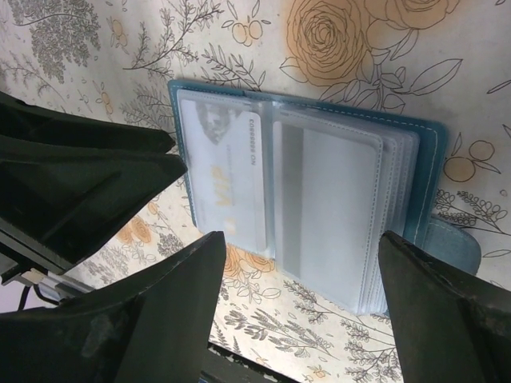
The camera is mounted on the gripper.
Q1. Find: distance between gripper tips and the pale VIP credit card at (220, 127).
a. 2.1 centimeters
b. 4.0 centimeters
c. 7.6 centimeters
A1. c

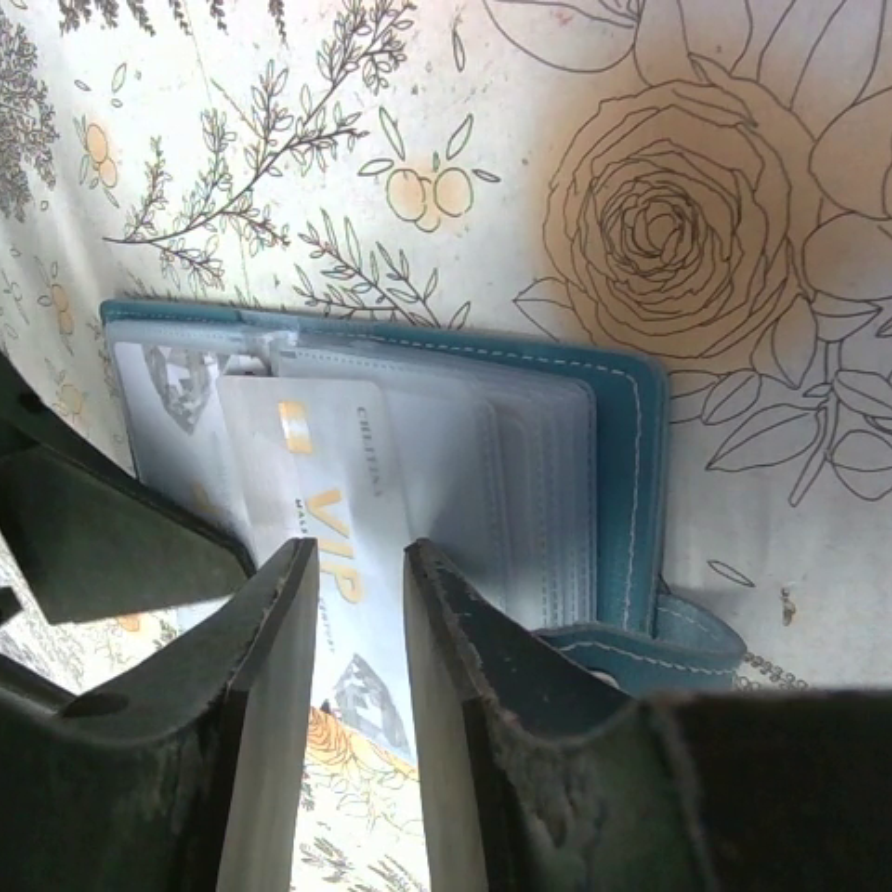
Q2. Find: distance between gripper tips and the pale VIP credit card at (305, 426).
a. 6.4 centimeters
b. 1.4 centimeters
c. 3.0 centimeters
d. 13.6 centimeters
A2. c

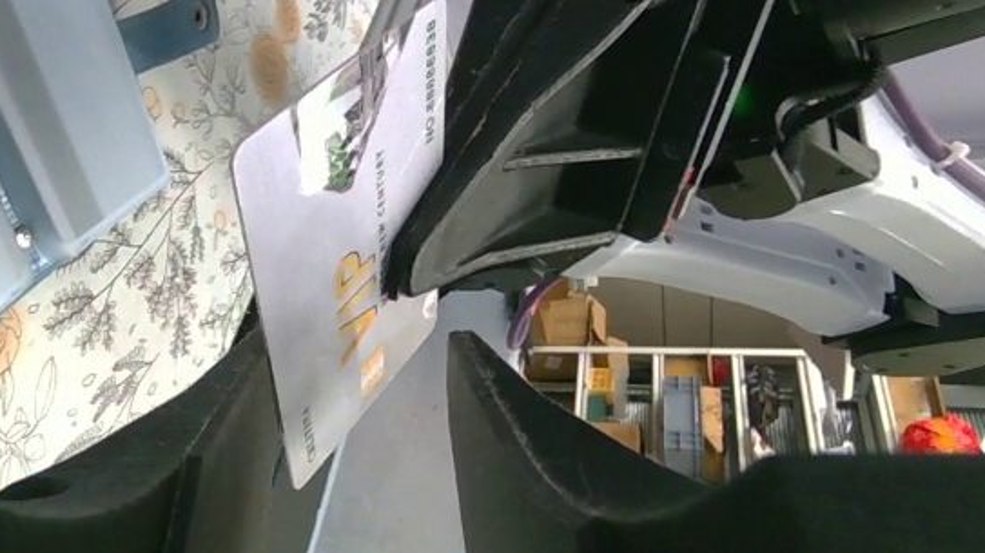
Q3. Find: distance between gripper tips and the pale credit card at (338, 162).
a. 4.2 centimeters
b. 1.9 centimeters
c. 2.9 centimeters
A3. a

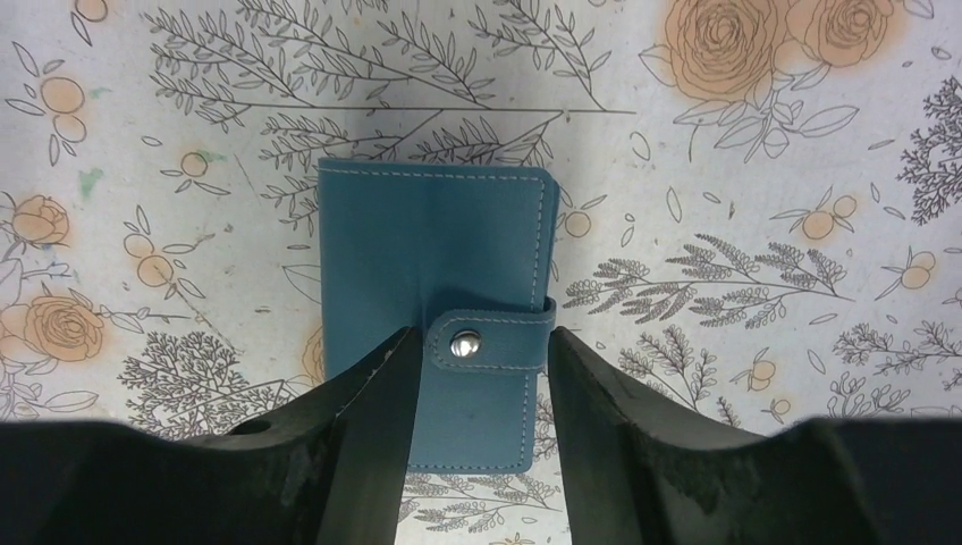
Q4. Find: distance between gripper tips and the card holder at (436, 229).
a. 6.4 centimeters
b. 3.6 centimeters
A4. b

